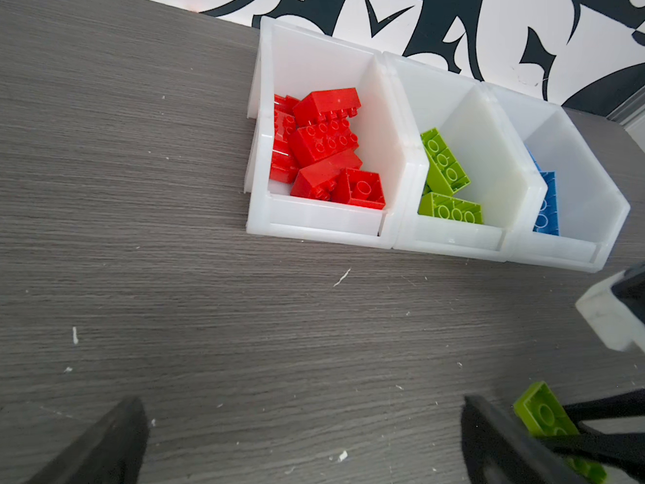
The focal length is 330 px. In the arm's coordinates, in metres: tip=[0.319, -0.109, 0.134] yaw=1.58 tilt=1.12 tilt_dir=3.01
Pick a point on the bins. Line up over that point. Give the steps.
Bins: at (326, 218)
Spot straight below the gripper: (236, 454)
Gap right in the image: about 0.047 m
Gap up in the image: about 0.139 m
Image right, in the arm's axes = (cos(yaw), sin(yaw)) = (cos(1.58), sin(1.58)) = (-0.009, 1.000)
Image up, in the arm's axes = (-sin(yaw), cos(yaw)) = (-1.000, -0.009)
Move = gap right * image right + gap up * image up = 0.047 * (-0.009, 1.000) + 0.139 * (-1.000, -0.009) = (-0.139, 0.046) m
Target = tip + move = (0.319, -0.109) + (-0.139, 0.046) = (0.180, -0.063) m
Length of the move = sqrt((-0.139)^2 + 0.046^2) = 0.146 m
Already lined up (within 0.02 m)? 0.146 >= 0.02, so no
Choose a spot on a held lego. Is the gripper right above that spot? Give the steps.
Held lego: at (543, 415)
Spot straight below the gripper: (236, 454)
Gap right in the image: about 0.218 m
Gap up in the image: about 0.023 m
Image right, in the arm's axes = (cos(yaw), sin(yaw)) = (cos(1.58), sin(1.58)) = (-0.009, 1.000)
Image up, in the arm's axes = (-sin(yaw), cos(yaw)) = (-1.000, -0.009)
Move = gap right * image right + gap up * image up = 0.218 * (-0.009, 1.000) + 0.023 * (-1.000, -0.009) = (-0.025, 0.218) m
Target = tip + move = (0.319, -0.109) + (-0.025, 0.218) = (0.294, 0.109) m
Length of the move = sqrt((-0.025)^2 + 0.218^2) = 0.219 m
Lined up (within 0.02 m)? 0.219 >= 0.02, so no
